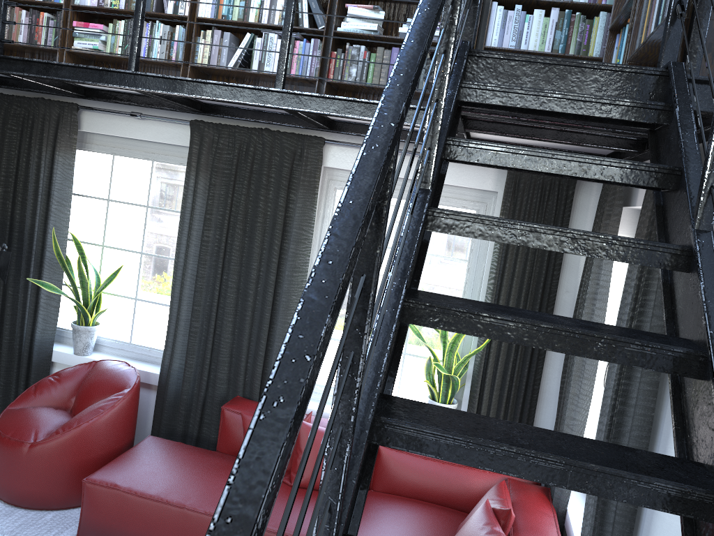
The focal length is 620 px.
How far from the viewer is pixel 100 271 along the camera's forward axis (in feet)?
15.0

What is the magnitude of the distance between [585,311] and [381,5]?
2.24 meters

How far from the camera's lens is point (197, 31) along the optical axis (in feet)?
12.9

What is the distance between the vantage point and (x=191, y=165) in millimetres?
4146

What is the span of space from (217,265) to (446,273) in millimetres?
1534

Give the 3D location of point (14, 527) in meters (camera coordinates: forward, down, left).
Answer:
(3.35, 1.54, 1.85)

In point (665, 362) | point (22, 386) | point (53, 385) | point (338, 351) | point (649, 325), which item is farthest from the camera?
point (22, 386)

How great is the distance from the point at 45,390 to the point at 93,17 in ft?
8.36

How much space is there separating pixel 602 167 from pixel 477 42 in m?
2.48

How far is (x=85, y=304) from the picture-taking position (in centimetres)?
442

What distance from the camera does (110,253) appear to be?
15.0ft

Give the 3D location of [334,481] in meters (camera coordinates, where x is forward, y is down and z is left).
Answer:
(0.83, 0.32, 0.03)

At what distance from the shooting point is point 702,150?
7.20ft

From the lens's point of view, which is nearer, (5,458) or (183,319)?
(5,458)

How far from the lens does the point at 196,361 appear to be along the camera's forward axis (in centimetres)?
422

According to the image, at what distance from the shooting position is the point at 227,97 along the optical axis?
319 cm

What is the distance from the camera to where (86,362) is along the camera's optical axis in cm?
444

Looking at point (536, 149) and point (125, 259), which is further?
point (125, 259)

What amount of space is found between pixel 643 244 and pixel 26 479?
11.7 feet

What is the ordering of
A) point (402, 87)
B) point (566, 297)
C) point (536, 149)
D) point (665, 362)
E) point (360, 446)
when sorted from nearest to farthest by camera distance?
point (402, 87) < point (360, 446) < point (665, 362) < point (536, 149) < point (566, 297)

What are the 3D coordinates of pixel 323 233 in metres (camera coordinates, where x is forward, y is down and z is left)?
(4.20, -0.07, 0.23)

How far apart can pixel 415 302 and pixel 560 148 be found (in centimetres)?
277

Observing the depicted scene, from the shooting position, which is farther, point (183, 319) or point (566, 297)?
point (183, 319)
